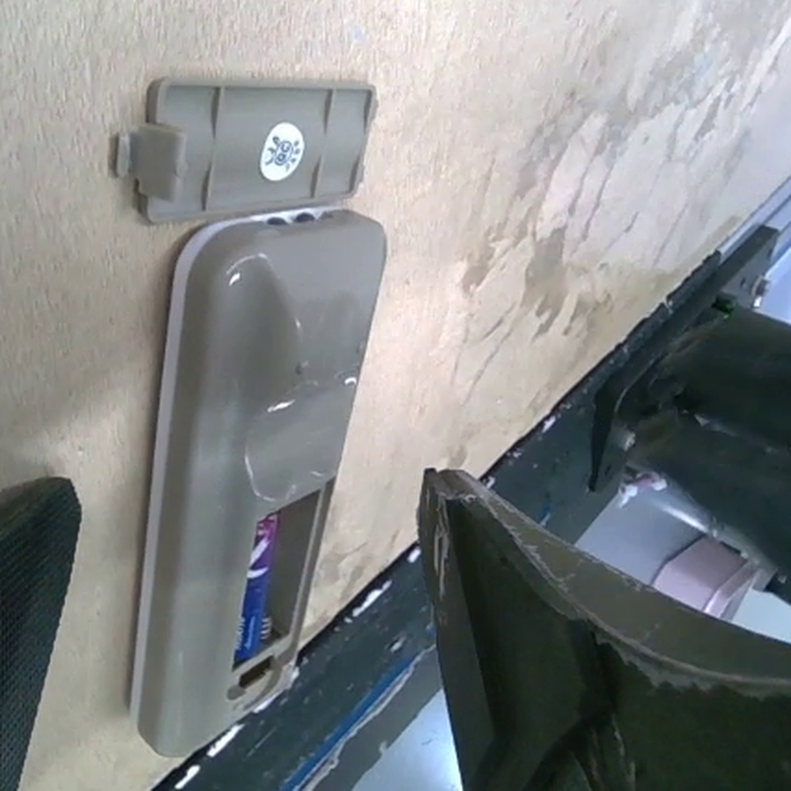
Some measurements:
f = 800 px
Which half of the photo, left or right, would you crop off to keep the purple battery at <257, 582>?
right
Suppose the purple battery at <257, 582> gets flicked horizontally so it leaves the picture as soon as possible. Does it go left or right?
left
